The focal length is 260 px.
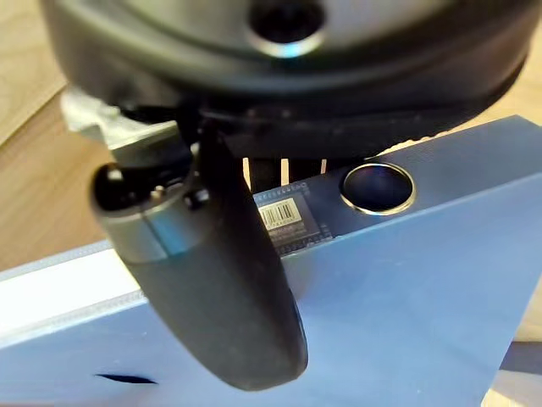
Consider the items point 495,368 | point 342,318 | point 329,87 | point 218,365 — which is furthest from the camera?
point 495,368

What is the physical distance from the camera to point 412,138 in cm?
6.1

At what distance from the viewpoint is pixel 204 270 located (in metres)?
0.056

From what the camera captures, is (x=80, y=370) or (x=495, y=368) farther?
(x=495, y=368)

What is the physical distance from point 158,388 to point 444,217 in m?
0.129

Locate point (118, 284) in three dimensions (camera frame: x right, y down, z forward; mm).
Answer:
(-53, 26, 85)

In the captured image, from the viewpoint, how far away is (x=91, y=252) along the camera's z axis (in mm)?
93

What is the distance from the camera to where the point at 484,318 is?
0.124 metres

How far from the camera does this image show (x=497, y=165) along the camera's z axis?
0.289ft

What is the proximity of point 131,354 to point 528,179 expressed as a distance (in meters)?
0.151

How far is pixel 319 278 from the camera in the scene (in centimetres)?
8.8

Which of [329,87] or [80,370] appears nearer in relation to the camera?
[329,87]

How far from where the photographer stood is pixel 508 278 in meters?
0.110

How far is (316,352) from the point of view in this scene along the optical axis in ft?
0.367

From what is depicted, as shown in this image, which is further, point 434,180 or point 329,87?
point 434,180

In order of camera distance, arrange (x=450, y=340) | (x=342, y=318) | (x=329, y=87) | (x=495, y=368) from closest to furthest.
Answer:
(x=329, y=87) < (x=342, y=318) < (x=450, y=340) < (x=495, y=368)

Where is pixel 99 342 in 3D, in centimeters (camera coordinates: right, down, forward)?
(-6.1, 4.7, 8.7)

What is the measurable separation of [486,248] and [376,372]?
8.5cm

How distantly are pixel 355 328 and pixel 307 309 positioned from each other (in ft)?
0.092

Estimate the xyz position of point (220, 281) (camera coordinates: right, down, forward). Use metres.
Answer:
(-0.013, 0.017, 0.058)

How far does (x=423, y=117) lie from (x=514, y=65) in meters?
0.020

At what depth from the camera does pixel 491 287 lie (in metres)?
0.110

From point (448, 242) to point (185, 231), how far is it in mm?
89
